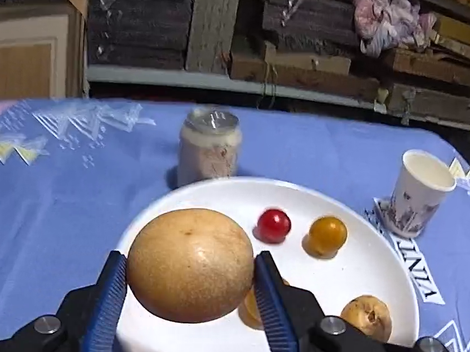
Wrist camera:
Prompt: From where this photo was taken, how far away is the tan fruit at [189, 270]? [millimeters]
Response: It's about 106 mm away.

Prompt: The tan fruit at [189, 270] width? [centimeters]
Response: 4.3 cm, roughly.

